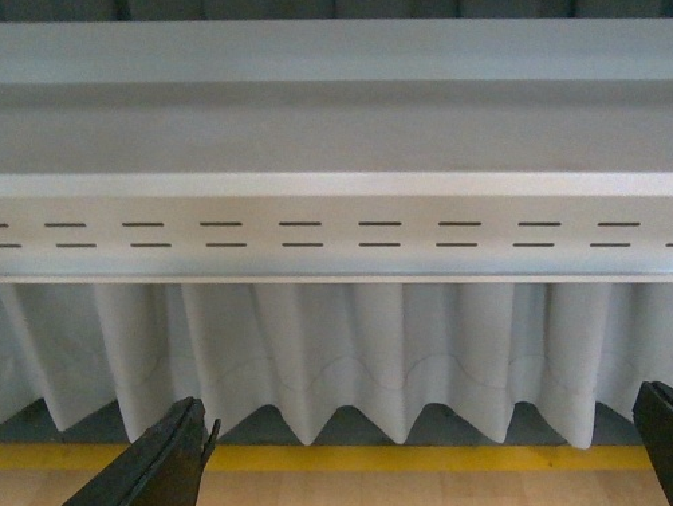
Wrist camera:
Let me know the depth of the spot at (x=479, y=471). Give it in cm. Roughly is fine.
75 cm
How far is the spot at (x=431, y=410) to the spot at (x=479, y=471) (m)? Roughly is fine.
0.12 m
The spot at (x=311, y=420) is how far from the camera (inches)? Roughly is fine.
30 in
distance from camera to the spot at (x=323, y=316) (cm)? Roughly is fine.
73 cm
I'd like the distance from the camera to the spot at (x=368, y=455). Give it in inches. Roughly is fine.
31 in
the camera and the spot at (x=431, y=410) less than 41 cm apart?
No
